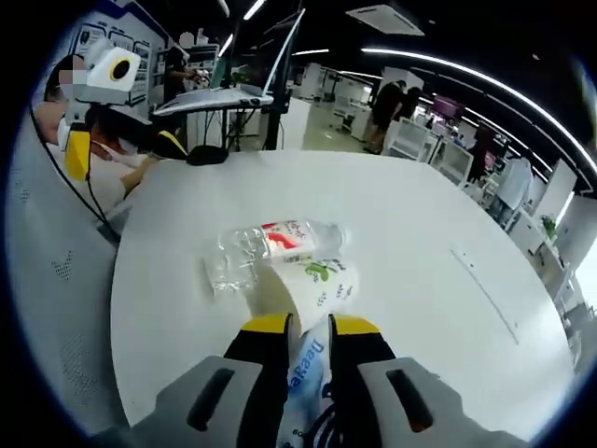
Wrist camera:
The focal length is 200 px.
Find the depth of pixel (236,204). Give it in centimeters. Tell me briefly.
=> The range from the camera to pixel (236,204) is 30.2 centimetres.
how far the table at (420,215) from the paper cup at (315,285)
Give it in centimeters. Answer in a sentence.
=> Measured point to point, the table at (420,215) and the paper cup at (315,285) are 37.6 centimetres apart.
What distance is the blue-printed packet at (306,369) from the camera at (centimeters)? Answer in a sentence.
=> Looking through the camera, the blue-printed packet at (306,369) is about 13.3 centimetres away.
I want to know how far the paper cup at (315,285) is from the camera. Give it in centimeters. Answer in a sentence.
=> From the lens, the paper cup at (315,285) is about 14.8 centimetres away.
Between the blue-printed packet at (306,369) and pixel (357,72), how far is it (centimeters)? Answer in a sentence.
=> Between pixel (357,72) and the blue-printed packet at (306,369), the distance is 627.7 centimetres.
I'd like the distance from the camera to pixel (340,127). Give it in centimeters. Tell me briefly.
=> The distance between the lens and pixel (340,127) is 422.1 centimetres.
Checking: how far is the table at (420,215) from my camera right now (centimeters)? Answer in a sentence.
=> The range from the camera to the table at (420,215) is 41.1 centimetres.
Which of pixel (357,72) and pixel (282,211) is at the greater distance from the camera? Answer in a sentence.
=> From the camera's viewpoint, the farther of pixel (357,72) and pixel (282,211) is pixel (357,72).
